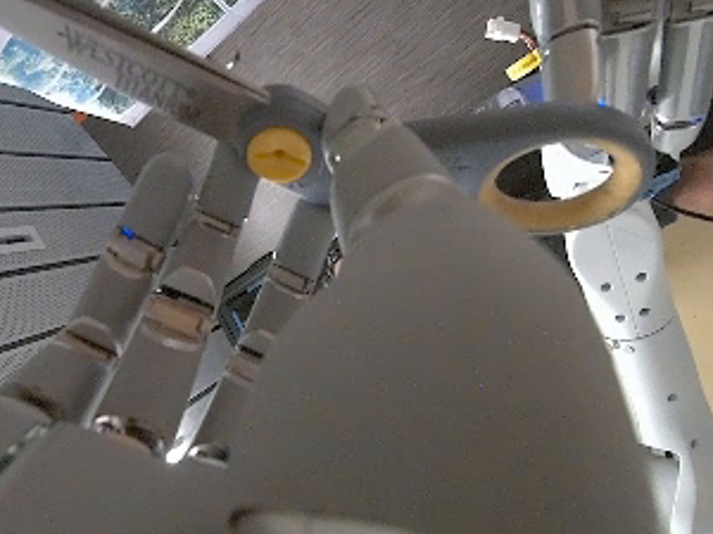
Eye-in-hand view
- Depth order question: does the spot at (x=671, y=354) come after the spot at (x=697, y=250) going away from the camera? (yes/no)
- No.
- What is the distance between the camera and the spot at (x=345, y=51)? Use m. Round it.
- 1.9 metres.
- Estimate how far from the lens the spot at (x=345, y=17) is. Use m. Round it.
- 1.9 metres.
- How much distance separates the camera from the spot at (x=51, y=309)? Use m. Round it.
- 1.5 metres.
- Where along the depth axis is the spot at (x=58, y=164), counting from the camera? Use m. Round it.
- 1.9 metres.
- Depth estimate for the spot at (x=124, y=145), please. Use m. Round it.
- 2.2 metres.
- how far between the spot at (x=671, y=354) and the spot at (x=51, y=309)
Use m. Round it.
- 1.6 metres.
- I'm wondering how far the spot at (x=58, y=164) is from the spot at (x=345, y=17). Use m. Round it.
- 1.2 metres.
